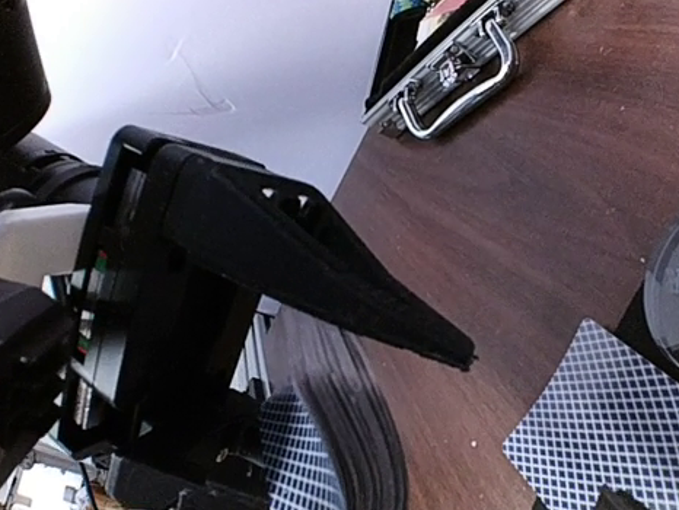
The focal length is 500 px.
In this image, the depth of the point at (271, 163) is roughly 21.4 in.
The point at (73, 255) and the point at (589, 398) sit about 6.6 in from each other.
The distance of the point at (478, 232) from the point at (271, 163) is about 13.3 in.
The point at (66, 245) lies at roughly 4.5 in from the camera.
The picture puts the point at (552, 209) at a depth of 8.1 in.
The depth of the point at (589, 398) is 5.9 in.
